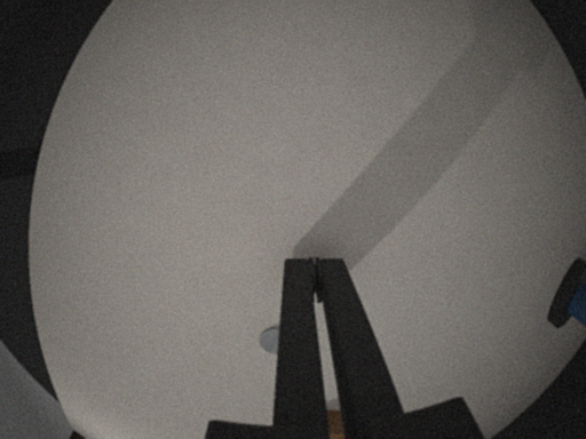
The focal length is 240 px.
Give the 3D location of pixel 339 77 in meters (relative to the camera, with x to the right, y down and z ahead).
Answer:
(0.021, -0.063, 0.090)

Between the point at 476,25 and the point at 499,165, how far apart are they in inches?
3.56

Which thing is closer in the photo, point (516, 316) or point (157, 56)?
point (157, 56)

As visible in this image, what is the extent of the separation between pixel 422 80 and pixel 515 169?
88 millimetres

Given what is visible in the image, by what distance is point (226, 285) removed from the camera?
0.116 m

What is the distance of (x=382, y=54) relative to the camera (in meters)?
0.087

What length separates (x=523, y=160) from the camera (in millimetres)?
100

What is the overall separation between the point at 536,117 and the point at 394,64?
0.407ft

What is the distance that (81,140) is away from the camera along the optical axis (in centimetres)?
9.2

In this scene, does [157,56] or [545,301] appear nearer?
[157,56]

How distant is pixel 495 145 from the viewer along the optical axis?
0.321ft

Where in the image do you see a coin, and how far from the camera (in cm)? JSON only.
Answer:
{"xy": [269, 340], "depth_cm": 12.4}

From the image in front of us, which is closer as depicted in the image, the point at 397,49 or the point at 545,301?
the point at 397,49

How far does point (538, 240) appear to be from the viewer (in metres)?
0.116

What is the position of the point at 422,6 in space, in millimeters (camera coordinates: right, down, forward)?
(71, -117, 77)

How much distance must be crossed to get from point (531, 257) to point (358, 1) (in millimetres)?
217

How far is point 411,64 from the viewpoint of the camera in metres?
0.088

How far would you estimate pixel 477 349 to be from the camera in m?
0.142
